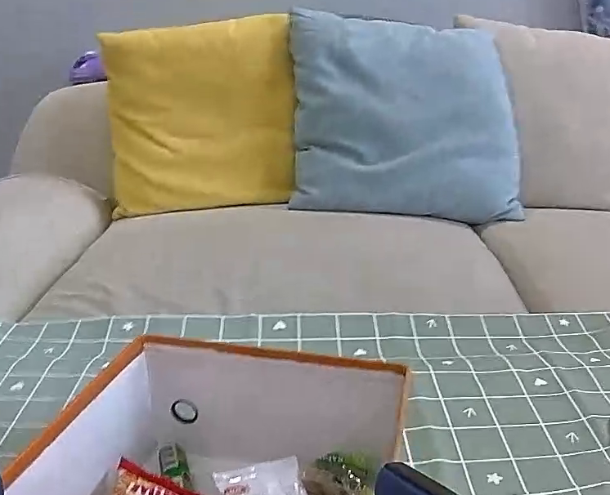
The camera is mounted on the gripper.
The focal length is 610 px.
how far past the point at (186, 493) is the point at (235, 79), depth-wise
The depth gap between the point at (186, 493) and the farther point at (235, 79) is 0.780 meters.
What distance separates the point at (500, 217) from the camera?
The scene depth at the point at (500, 217) is 1.107 meters.
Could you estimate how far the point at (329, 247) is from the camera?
The depth of the point at (329, 247) is 0.964 meters.
